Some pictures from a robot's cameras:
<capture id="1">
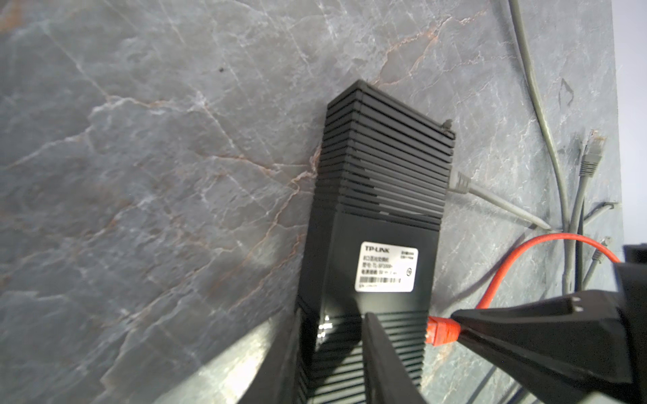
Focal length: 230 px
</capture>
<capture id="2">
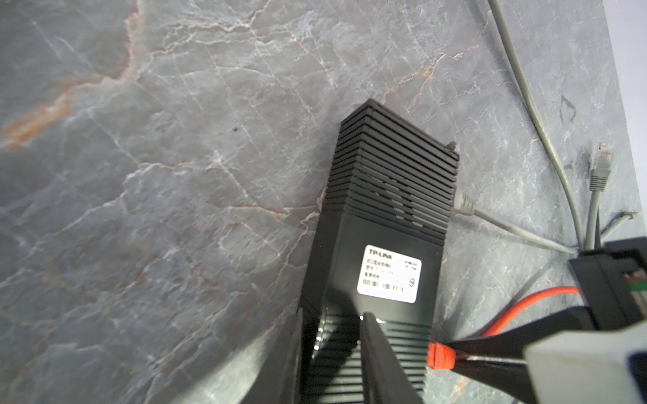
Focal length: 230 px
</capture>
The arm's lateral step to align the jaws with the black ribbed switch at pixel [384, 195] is 28 mm to the right.
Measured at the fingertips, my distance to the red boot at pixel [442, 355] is 89 mm.
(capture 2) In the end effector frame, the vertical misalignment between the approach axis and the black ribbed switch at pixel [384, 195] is 42 mm up.
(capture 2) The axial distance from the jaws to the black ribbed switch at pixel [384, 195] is 33 mm.
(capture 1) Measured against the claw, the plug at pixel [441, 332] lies right.
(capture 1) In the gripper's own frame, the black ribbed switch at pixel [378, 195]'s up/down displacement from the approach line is 45 mm up.
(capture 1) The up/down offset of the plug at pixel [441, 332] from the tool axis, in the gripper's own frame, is 39 mm down.
